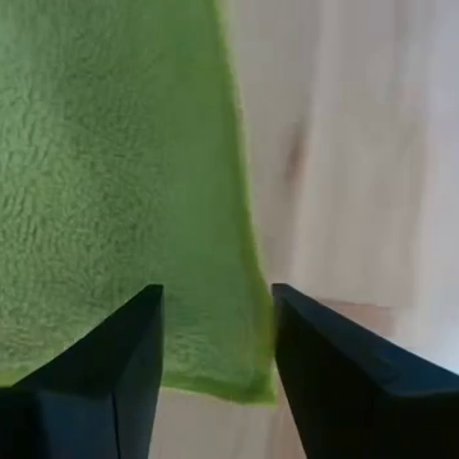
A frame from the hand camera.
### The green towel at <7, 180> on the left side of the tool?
yes

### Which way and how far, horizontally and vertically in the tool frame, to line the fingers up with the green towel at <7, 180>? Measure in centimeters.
6.0 cm to the left and 2.8 cm up

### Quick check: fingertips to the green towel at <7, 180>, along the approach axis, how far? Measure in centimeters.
about 1.8 cm

